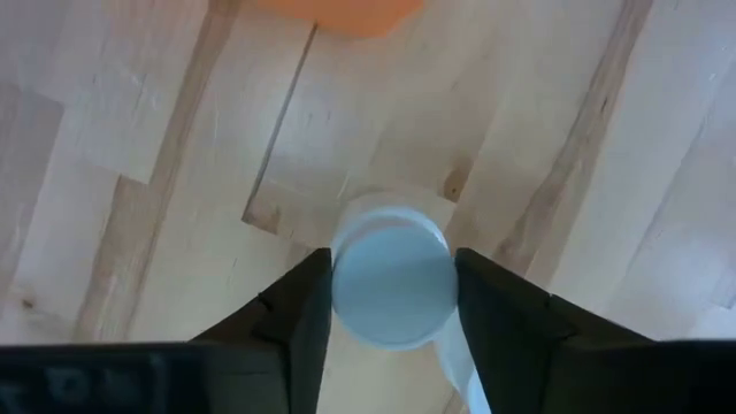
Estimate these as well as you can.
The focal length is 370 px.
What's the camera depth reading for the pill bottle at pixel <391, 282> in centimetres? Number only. 10.8
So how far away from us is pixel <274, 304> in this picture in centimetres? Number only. 7.2
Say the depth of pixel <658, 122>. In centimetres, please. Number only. 17.1
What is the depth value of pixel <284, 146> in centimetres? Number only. 16.7
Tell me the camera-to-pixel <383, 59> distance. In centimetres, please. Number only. 16.3
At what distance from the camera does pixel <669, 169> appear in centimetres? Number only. 17.4
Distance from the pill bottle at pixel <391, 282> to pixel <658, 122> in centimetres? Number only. 15.5
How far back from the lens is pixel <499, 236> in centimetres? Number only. 17.6
